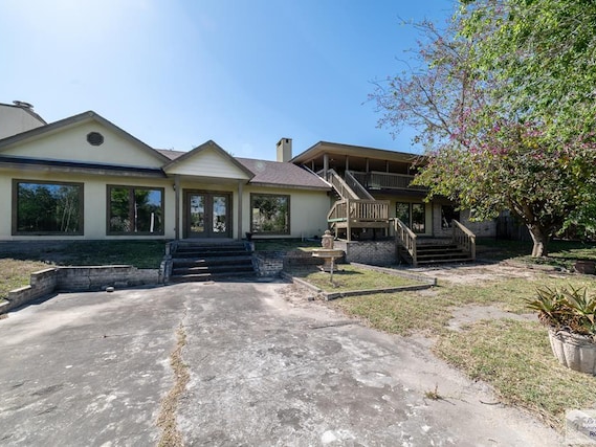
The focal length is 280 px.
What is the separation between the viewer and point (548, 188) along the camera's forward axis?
367 inches

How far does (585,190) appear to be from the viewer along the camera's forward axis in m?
8.04

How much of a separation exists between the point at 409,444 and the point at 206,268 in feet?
26.3

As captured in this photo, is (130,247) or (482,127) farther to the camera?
(130,247)

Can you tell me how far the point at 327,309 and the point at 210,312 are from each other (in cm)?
227

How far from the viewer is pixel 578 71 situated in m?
4.56

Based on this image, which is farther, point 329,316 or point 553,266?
point 553,266

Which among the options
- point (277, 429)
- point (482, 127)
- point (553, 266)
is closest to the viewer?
point (277, 429)

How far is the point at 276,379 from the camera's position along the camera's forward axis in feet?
9.72

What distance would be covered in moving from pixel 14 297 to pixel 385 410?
7.38 metres

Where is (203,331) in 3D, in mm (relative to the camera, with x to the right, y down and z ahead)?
(-1463, 1688, 4463)

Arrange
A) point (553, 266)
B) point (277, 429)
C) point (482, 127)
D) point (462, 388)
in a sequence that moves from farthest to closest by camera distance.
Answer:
1. point (553, 266)
2. point (482, 127)
3. point (462, 388)
4. point (277, 429)

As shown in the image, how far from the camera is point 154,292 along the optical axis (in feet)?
23.5

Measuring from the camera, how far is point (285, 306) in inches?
233

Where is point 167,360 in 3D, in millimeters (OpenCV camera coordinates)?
(-1570, 1655, 3458)

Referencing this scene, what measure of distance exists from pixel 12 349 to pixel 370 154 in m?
14.8

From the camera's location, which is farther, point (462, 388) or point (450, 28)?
point (450, 28)

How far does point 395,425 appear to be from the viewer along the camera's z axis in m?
2.22

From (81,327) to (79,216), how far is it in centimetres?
826

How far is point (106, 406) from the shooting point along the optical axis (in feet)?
8.38

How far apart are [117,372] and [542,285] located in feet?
31.5

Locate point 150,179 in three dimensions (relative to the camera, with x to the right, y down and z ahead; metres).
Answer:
(-6.06, -1.81, 11.85)

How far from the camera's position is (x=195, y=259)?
959 centimetres
